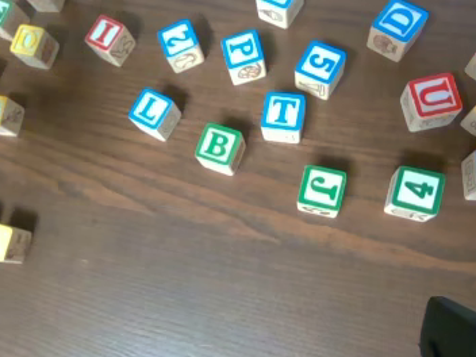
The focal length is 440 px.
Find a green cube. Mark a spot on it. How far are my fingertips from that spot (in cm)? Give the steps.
Where the fingertips would meet: pixel (182, 348), depth ~ 9.5 cm
Green cube: pixel (414, 195), depth ~ 30.1 cm
Forward = object depth - fingertip depth = 30.1 - 9.5 = 20.6 cm
Right of the fingertips ~ 15.9 cm
Down from the fingertips ~ -2.9 cm
Straight-line distance = sqrt(forward**2 + right**2 + down**2) = sqrt(20.6**2 + 15.9**2 + (-2.9)**2) = 26.2 cm
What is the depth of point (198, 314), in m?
0.350
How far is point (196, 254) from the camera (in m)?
0.362
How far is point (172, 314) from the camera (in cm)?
35.6
